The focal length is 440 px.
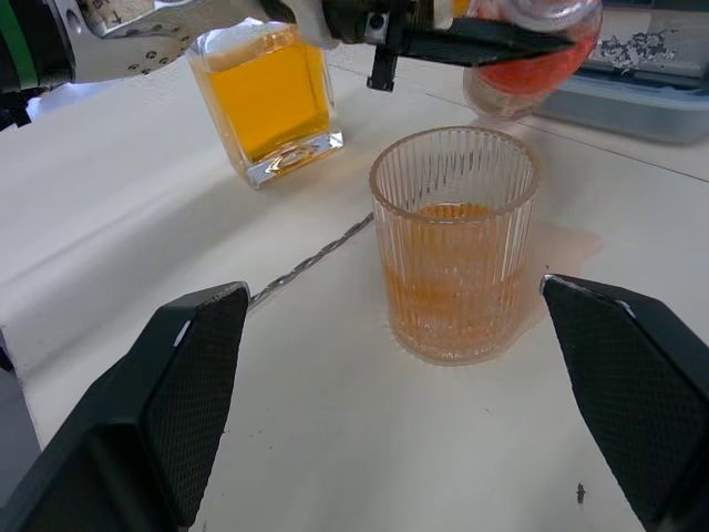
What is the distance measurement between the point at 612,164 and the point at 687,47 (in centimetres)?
8.4

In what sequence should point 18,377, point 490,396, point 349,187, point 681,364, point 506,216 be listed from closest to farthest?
point 681,364 → point 506,216 → point 490,396 → point 18,377 → point 349,187

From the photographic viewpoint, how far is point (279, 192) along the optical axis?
0.34m

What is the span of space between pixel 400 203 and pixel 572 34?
0.12m

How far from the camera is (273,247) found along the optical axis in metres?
0.30

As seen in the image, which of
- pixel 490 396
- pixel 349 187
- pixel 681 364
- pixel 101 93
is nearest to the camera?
pixel 681 364

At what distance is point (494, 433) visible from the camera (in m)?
0.19

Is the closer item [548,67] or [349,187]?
[548,67]

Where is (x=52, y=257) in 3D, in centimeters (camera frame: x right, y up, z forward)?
(-22.6, 0.4, 32.4)

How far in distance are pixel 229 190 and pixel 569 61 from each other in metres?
0.26

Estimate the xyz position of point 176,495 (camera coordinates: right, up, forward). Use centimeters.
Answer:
(-2.7, -3.5, 6.5)

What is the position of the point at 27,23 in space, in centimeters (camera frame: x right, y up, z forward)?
(-15.2, 11.1, 20.1)

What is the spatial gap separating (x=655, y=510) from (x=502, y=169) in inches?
5.80

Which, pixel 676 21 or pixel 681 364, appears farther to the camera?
pixel 676 21

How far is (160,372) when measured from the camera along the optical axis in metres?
0.06

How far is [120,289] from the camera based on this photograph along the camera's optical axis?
291 mm

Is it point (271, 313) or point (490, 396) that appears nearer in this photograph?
point (490, 396)

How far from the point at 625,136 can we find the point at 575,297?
0.30 m

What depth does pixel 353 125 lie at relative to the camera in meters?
0.40

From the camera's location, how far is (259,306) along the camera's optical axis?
262 millimetres

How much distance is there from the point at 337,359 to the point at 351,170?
0.18 metres

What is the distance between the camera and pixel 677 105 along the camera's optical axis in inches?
11.34

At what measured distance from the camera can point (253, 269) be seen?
286 millimetres
